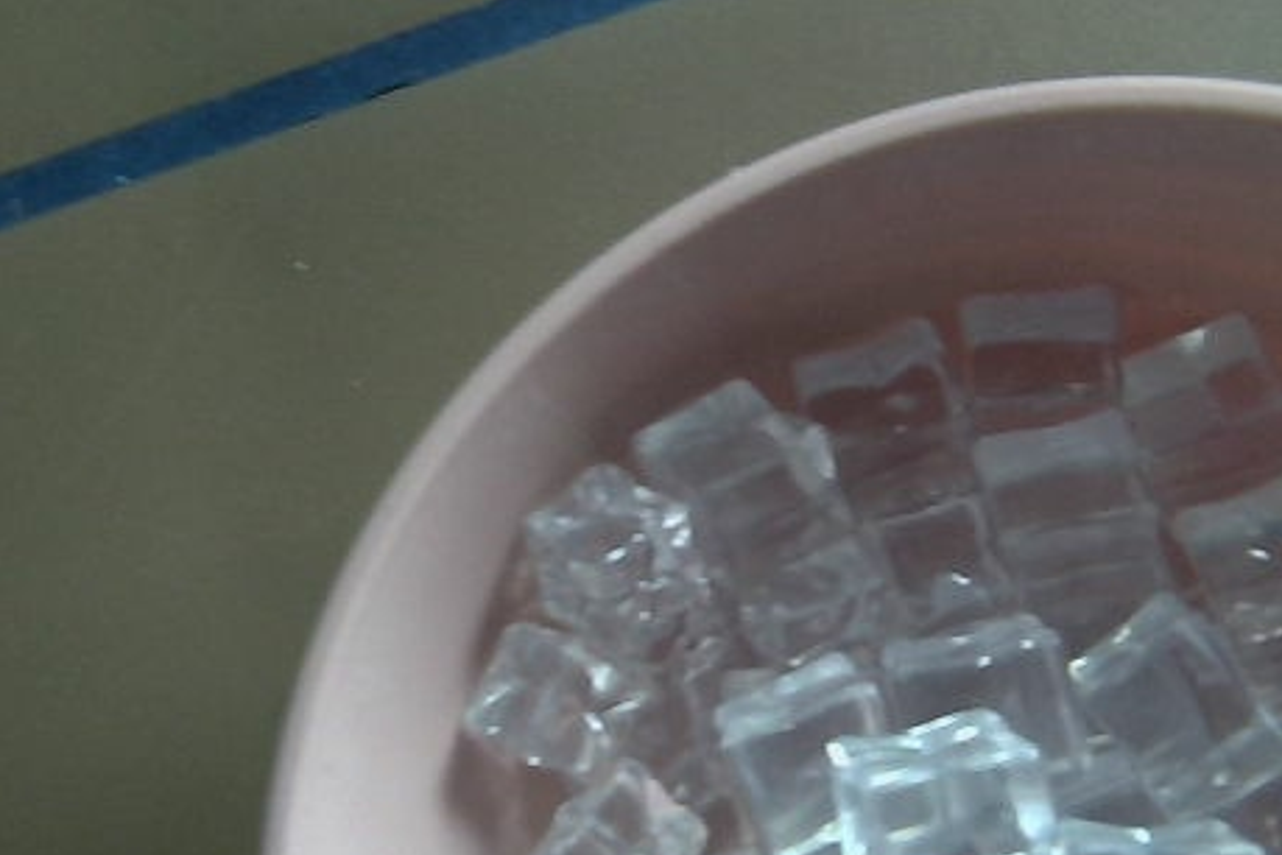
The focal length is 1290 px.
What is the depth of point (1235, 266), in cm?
17.9
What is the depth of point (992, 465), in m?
0.191
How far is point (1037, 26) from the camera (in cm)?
23.8
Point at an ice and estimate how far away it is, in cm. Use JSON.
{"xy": [1037, 350], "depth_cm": 19.3}
